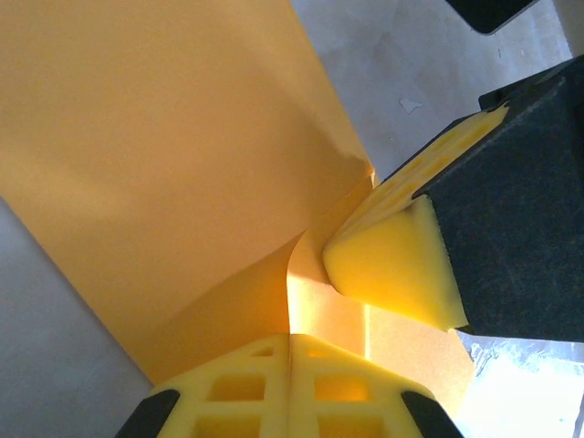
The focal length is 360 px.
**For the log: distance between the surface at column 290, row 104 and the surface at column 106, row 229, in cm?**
6.6

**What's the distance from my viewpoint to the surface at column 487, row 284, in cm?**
7.9

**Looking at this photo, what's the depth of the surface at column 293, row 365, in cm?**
7.3

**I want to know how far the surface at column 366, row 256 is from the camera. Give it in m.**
0.093

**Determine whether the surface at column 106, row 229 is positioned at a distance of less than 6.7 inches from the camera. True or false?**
True

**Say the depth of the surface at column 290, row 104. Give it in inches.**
4.4

